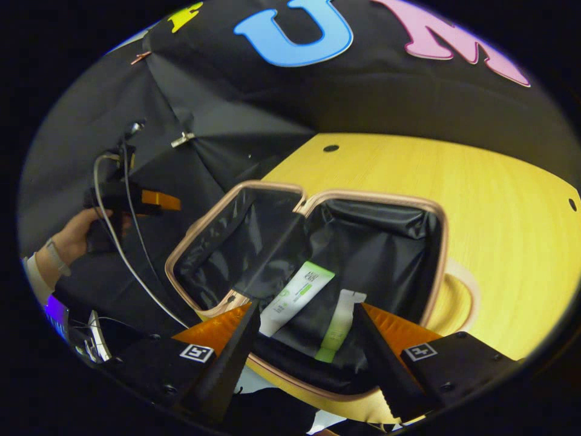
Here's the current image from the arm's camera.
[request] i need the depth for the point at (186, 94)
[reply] 543 mm
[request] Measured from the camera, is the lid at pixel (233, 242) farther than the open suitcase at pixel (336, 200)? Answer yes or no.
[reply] yes
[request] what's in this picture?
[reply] A fisheye view of an open case with a black lining and two green and white items inside, with gripper jaws in front and a hand holding another device at the left.
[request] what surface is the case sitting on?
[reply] a light wooden table
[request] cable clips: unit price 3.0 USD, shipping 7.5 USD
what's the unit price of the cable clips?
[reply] The unit price is 3.0 USD.
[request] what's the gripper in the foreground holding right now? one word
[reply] nothing
